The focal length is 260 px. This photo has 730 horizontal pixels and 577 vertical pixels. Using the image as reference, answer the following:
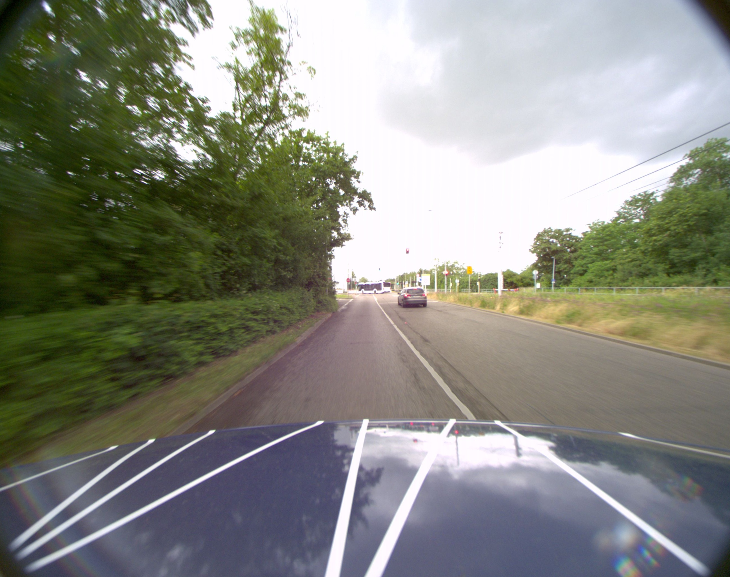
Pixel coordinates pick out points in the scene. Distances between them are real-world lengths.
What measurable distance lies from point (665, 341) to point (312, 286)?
1468 cm

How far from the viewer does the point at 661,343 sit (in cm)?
578

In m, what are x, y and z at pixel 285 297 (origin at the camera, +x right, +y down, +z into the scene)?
(-3.19, 0.23, 10.08)

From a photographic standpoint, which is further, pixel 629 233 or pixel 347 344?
pixel 629 233

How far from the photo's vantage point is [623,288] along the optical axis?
2845cm

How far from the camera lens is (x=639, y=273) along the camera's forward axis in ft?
93.7

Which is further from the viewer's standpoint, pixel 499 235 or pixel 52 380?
pixel 499 235

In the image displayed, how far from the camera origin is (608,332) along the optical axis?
22.4 ft

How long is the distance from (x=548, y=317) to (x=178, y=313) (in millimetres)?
11688

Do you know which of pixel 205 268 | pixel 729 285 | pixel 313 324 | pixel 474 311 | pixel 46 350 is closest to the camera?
pixel 46 350

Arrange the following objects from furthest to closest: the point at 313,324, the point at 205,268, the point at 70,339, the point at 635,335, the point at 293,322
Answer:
the point at 313,324 → the point at 293,322 → the point at 635,335 → the point at 205,268 → the point at 70,339

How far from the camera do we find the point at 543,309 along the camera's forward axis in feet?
35.3

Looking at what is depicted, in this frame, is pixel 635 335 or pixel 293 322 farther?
pixel 293 322

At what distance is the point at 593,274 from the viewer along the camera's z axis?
33337mm

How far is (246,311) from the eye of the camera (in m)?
6.30

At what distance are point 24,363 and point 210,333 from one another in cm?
263

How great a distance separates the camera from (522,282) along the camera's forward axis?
6180cm

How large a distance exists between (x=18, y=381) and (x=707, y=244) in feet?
132

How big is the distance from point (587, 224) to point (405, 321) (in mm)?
45340

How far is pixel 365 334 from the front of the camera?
9.28 metres

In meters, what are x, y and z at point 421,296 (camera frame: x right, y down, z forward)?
(3.84, 0.39, 18.02)

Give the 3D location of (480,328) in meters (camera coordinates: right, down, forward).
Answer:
(4.26, 1.39, 9.56)

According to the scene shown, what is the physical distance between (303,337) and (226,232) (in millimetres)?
4143
